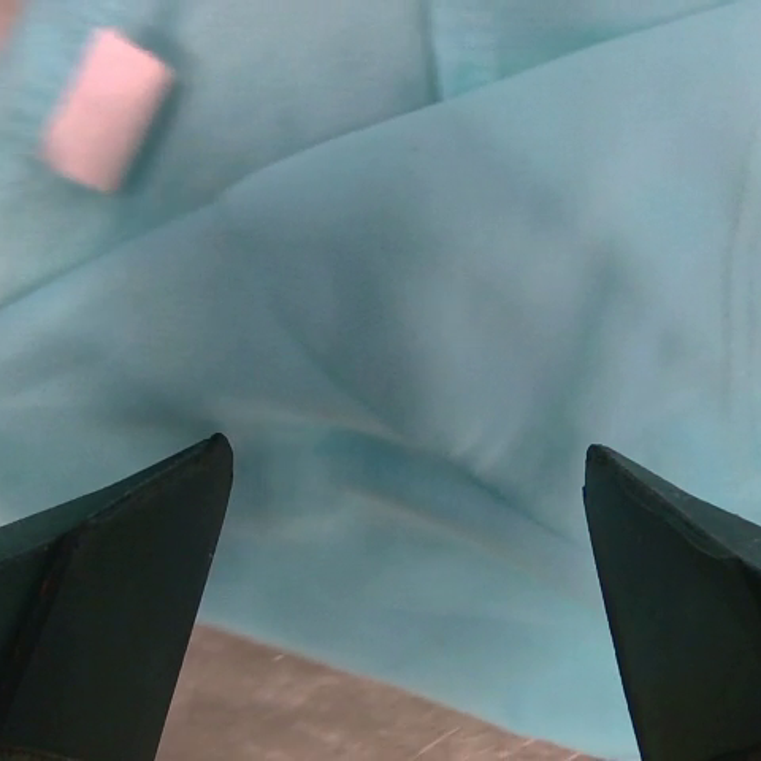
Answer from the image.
(1) Would the right arm have the shorter reach to the cloth at (527, 286), if arms stood at the photo's left and right edges?
Solution: yes
(2) Where would the cloth at (527, 286) land, top or bottom, once the image is given a quarter-turn counterclockwise?
Solution: top
(3) Pushing the white tag at (107, 108) from its right side in the image, would it travel toward the edge or the middle of the photo?
Solution: the edge
(4) Moving sideways at a steady speed, the white tag at (107, 108) would exit the picture slowest by heading which way, right or left?
Solution: right
